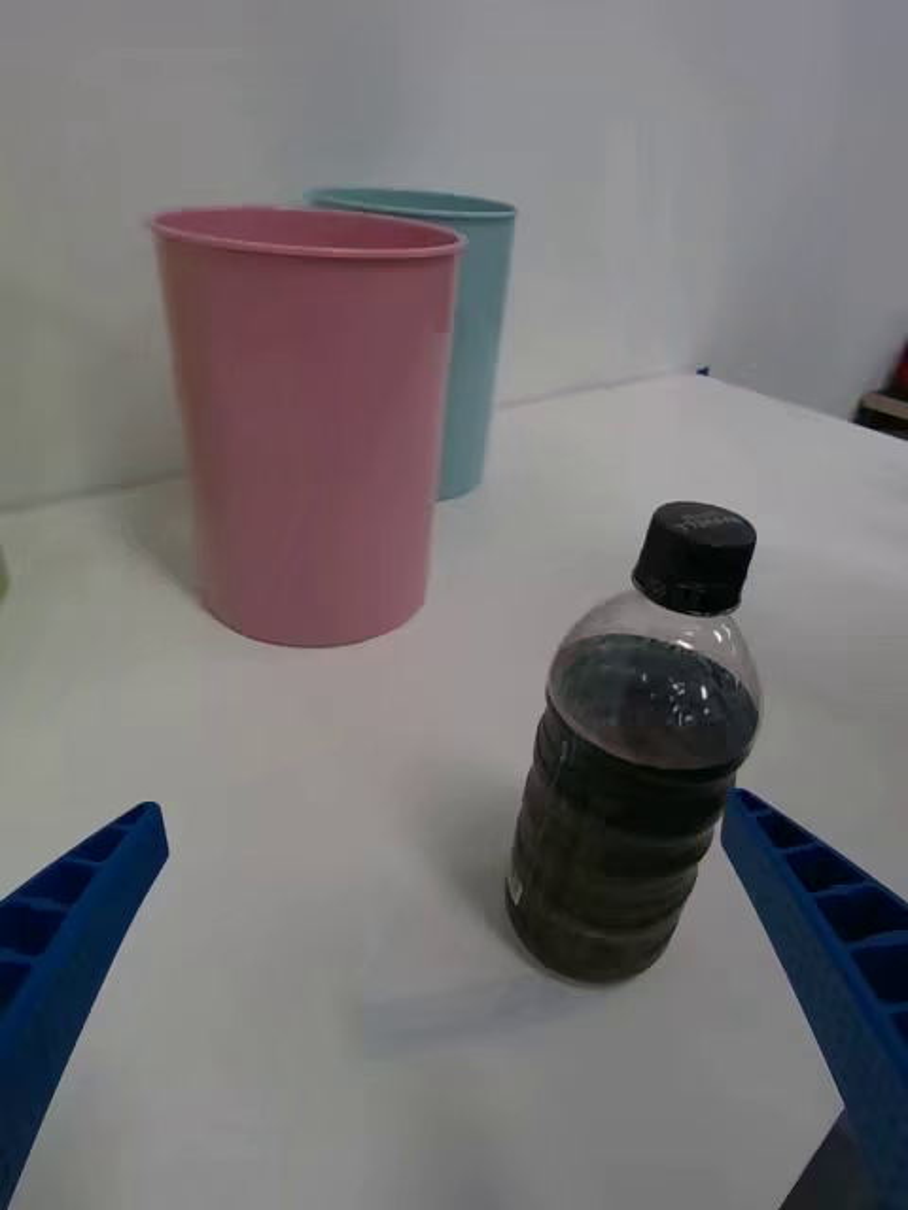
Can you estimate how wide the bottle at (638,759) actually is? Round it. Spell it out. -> seven centimetres
